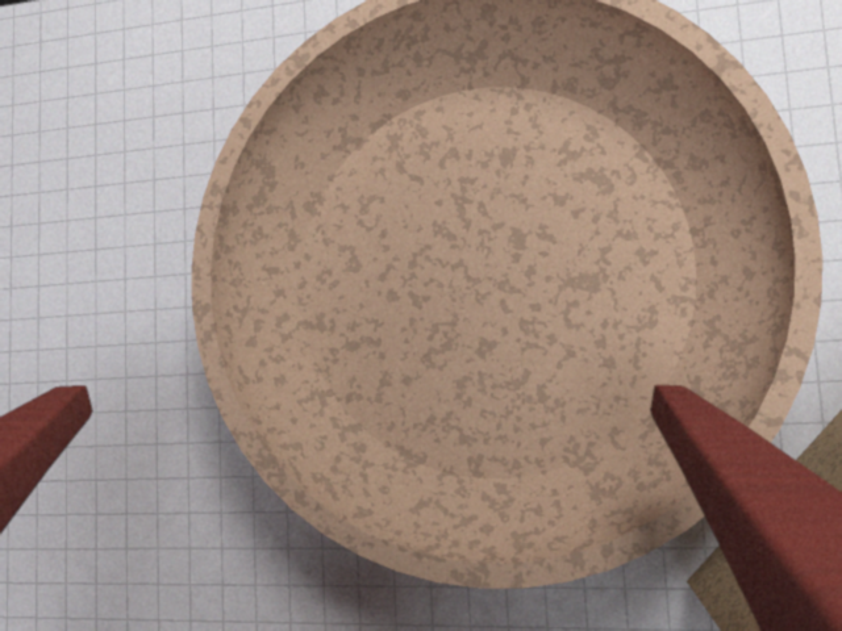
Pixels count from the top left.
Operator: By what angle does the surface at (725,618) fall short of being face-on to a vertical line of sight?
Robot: 90 degrees.
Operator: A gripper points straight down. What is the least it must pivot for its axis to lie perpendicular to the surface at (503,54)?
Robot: 46 degrees.
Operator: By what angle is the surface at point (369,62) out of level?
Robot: 57 degrees.
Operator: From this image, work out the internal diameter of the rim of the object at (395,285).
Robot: 126 mm.
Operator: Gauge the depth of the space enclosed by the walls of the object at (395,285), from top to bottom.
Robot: 21 mm.
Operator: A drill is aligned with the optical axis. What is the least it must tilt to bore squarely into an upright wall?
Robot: 79 degrees.
